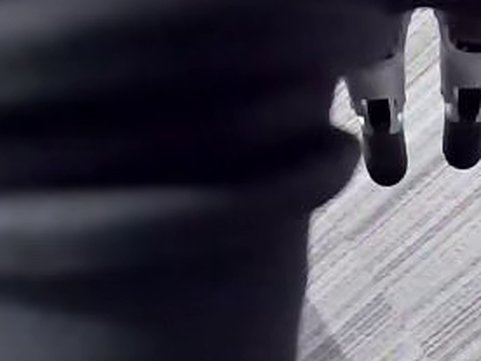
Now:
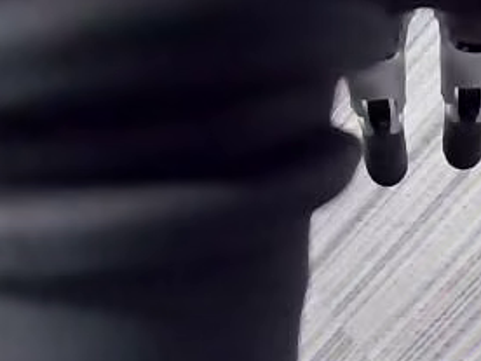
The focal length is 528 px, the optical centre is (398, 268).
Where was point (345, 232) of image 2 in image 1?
[396, 199]
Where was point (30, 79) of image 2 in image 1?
on the gripper
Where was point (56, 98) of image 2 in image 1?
on the gripper
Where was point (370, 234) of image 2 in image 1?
[422, 204]
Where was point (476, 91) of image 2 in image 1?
on the gripper
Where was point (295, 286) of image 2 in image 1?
on the gripper
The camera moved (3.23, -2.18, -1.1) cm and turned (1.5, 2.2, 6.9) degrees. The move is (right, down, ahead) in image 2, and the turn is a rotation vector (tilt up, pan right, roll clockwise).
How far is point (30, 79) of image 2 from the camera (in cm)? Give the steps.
Match in image 1: it moves with the camera, so can't triangulate
Depth by eye ≈ 4.4 cm
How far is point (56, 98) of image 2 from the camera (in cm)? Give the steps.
Match in image 1: it moves with the camera, so can't triangulate
Depth by eye ≈ 4.5 cm
